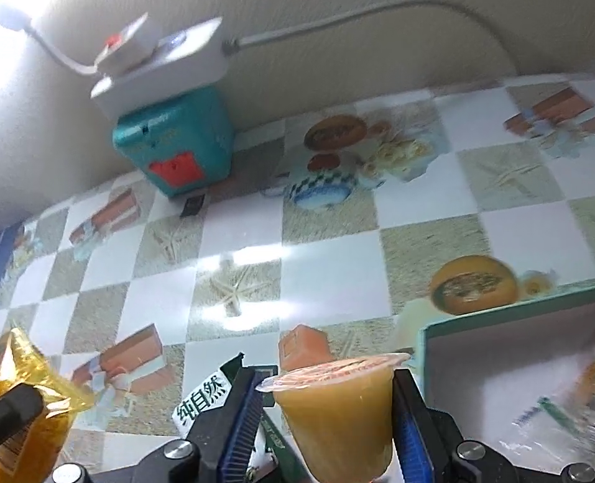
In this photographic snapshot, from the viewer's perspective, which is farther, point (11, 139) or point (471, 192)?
point (11, 139)

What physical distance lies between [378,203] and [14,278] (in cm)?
41.8

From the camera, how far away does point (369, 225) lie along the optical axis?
0.821 ft

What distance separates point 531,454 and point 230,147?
323mm

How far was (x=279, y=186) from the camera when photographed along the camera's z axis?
11.91 inches

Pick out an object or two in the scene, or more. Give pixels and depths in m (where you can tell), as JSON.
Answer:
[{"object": "white power strip", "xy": [160, 56], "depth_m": 0.238}, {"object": "green-rimmed white box", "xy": [592, 292], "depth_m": 0.149}, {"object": "checked tablecloth", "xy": [438, 223], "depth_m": 0.235}, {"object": "teal box", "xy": [173, 143], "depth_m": 0.281}, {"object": "bright lamp", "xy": [8, 17]}, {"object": "yellow jelly cup", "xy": [337, 416], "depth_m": 0.098}]

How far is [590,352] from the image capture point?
0.153 m

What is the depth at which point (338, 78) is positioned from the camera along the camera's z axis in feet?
1.047

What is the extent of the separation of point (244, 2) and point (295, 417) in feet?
0.970

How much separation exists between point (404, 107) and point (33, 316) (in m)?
0.403

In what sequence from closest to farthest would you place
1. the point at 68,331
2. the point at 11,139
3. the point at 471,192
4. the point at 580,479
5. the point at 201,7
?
1. the point at 580,479
2. the point at 471,192
3. the point at 201,7
4. the point at 68,331
5. the point at 11,139

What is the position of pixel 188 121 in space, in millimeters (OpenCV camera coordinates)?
(-82, -91, 269)

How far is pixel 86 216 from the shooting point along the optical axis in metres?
0.376

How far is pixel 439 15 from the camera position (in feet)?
0.872

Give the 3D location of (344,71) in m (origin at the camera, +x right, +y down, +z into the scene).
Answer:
(0.040, -0.151, 0.313)

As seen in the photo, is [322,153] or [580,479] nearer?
[580,479]

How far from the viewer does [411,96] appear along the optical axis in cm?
31.0

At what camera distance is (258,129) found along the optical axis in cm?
35.6
